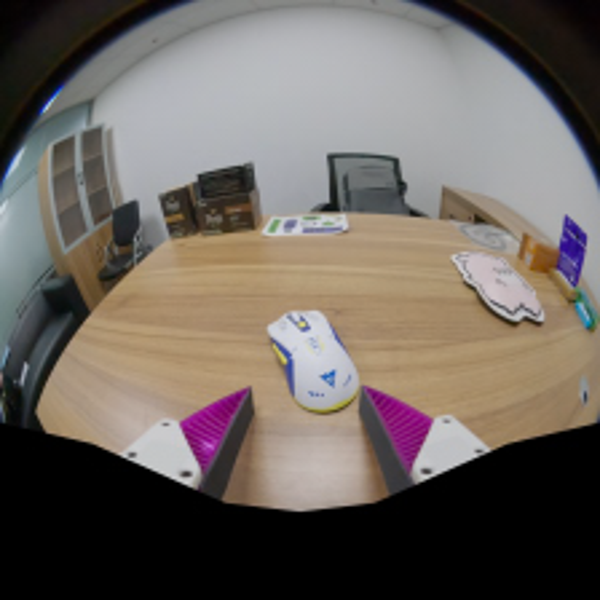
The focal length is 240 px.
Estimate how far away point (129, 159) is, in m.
1.465
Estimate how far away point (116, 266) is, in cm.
149.7
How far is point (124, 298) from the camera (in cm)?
36.8
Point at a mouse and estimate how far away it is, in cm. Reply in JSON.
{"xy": [322, 376], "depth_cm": 19.1}
